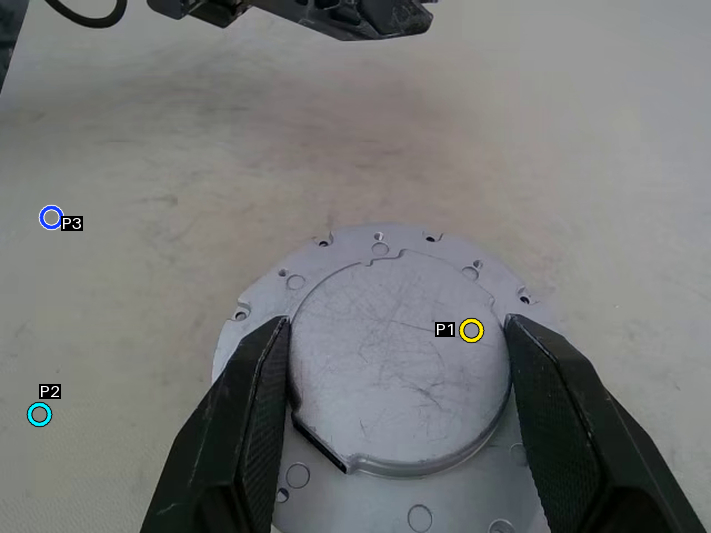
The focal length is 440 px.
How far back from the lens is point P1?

10.6 cm from the camera.

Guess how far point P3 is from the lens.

Somewhere near 18.9 cm.

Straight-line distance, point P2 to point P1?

About 13.3 cm, straight-line.

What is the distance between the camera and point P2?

Maybe 13.3 cm.

